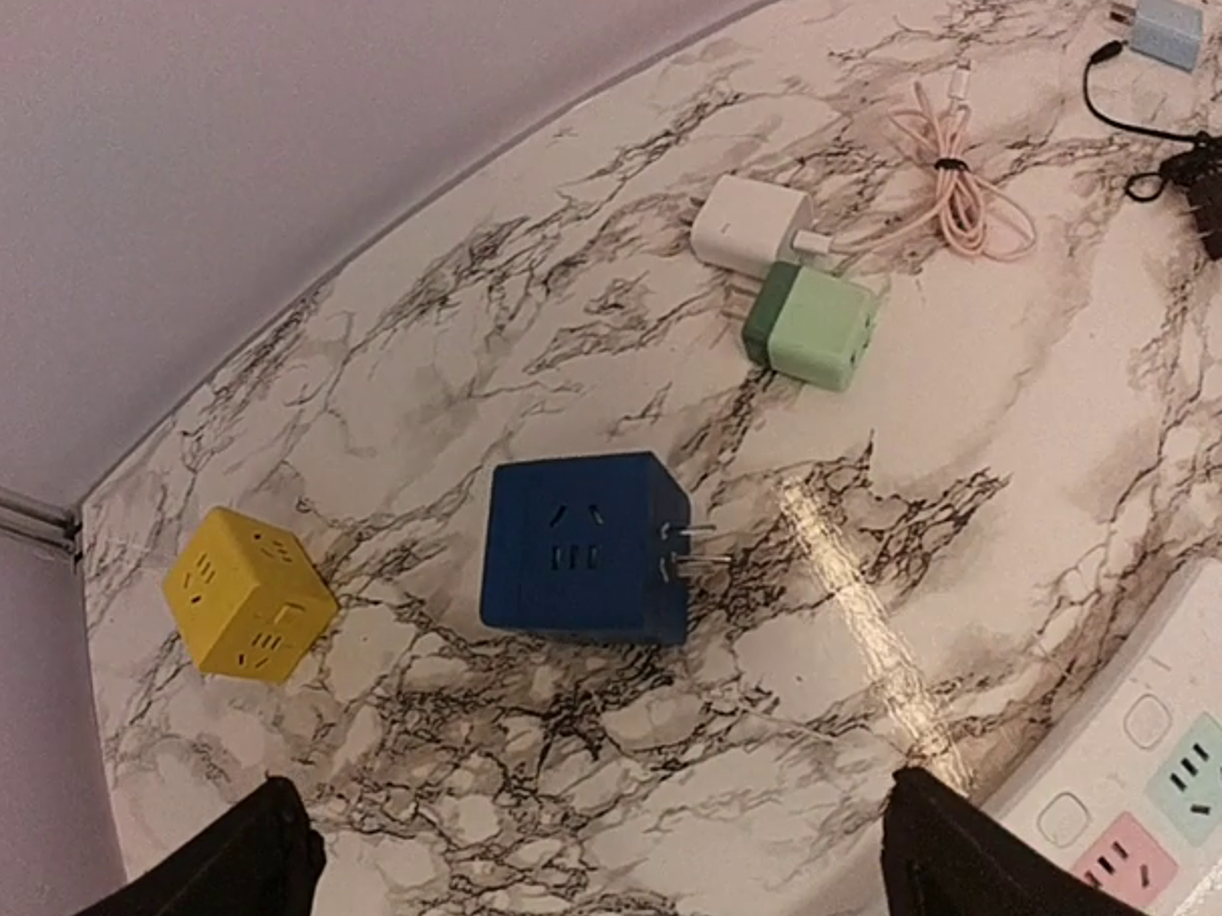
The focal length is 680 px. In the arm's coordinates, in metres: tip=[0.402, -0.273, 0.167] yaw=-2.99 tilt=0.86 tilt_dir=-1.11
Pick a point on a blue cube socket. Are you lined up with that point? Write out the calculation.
Blue cube socket: at (584, 530)
Spot straight below the gripper: (746, 760)
Gap right in the image ≈ -0.040 m
Gap up in the image ≈ 0.079 m
Image right, in the arm's axes = (cos(yaw), sin(yaw)) = (cos(-2.99), sin(-2.99)) = (-0.989, -0.151)
Image up, in the arm's axes = (-sin(yaw), cos(yaw)) = (0.151, -0.989)
Move = gap right · image right + gap up · image up = -0.040 · (-0.989, -0.151) + 0.079 · (0.151, -0.989) = (0.051, -0.072) m
New position = tip + move = (0.402, -0.273) + (0.051, -0.072) = (0.453, -0.345) m
Length of the move = √(0.051² + (-0.072)²) = 0.088 m
Lined up (within 0.02 m)? 0.088 ≥ 0.02, so no
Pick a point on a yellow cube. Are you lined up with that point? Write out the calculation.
Yellow cube: at (248, 600)
Spot straight below the gripper: (746, 760)
Gap right in the image ≈ -0.204 m
Gap up in the image ≈ 0.064 m
Image right, in the arm's axes = (cos(yaw), sin(yaw)) = (cos(-2.99), sin(-2.99)) = (-0.989, -0.151)
Image up, in the arm's axes = (-sin(yaw), cos(yaw)) = (0.151, -0.989)
Move = gap right · image right + gap up · image up = -0.204 · (-0.989, -0.151) + 0.064 · (0.151, -0.989) = (0.211, -0.032) m
New position = tip + move = (0.402, -0.273) + (0.211, -0.032) = (0.613, -0.305) m
Length of the move = √(0.211² + (-0.032)²) = 0.213 m
Lined up (within 0.02 m)? 0.213 ≥ 0.02, so no
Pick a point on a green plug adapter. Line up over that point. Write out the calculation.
Green plug adapter: at (808, 329)
Spot straight below the gripper: (746, 760)
Gap right in the image ≈ 0.041 m
Gap up in the image ≈ 0.158 m
Image right, in the arm's axes = (cos(yaw), sin(yaw)) = (cos(-2.99), sin(-2.99)) = (-0.989, -0.151)
Image up, in the arm's axes = (-sin(yaw), cos(yaw)) = (0.151, -0.989)
Move = gap right · image right + gap up · image up = 0.041 · (-0.989, -0.151) + 0.158 · (0.151, -0.989) = (-0.017, -0.162) m
New position = tip + move = (0.402, -0.273) + (-0.017, -0.162) = (0.385, -0.435) m
Length of the move = √((-0.017)² + (-0.162)²) = 0.163 m
Lined up already (within 0.02 m)? 0.163 ≥ 0.02, so no
